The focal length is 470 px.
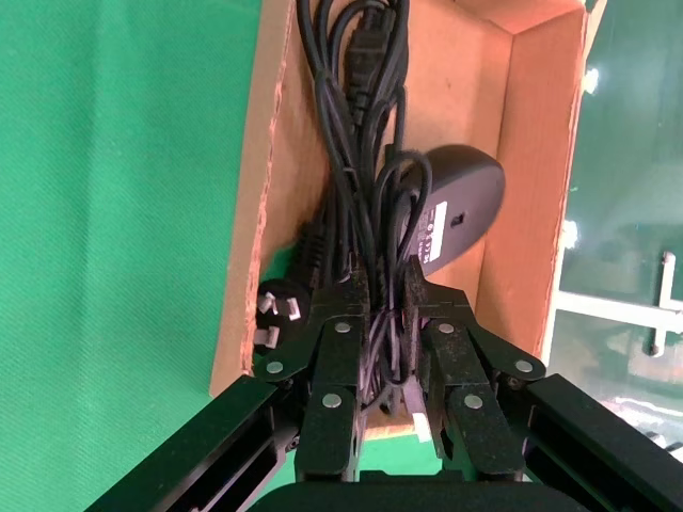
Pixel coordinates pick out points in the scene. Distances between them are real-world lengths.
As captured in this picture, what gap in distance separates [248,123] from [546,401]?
0.163 meters

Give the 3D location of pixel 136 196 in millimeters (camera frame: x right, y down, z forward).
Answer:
(-82, -24, 188)

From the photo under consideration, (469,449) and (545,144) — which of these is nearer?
(469,449)

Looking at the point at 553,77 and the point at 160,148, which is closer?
the point at 160,148

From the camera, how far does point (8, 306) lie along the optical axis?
16.7 centimetres

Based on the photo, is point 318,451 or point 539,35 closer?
point 318,451

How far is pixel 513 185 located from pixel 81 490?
0.890ft

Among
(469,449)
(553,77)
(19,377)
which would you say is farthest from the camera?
(553,77)

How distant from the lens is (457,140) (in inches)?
10.89

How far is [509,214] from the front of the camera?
0.950 ft

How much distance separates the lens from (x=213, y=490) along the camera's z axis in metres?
0.081

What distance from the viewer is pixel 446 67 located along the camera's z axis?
0.271 m

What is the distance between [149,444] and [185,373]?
3.2cm

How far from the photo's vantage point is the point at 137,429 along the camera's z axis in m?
0.192

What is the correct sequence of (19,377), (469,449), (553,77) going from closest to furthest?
(469,449)
(19,377)
(553,77)

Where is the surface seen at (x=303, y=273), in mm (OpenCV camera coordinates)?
(-17, 8, 211)

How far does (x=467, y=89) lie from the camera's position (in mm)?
281

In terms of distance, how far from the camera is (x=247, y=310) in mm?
177

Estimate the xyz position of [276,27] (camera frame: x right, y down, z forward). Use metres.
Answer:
(-0.026, -0.091, 0.187)

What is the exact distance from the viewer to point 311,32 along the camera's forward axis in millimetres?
191

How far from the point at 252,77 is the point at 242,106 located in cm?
1.4

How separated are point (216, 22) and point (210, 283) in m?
0.112
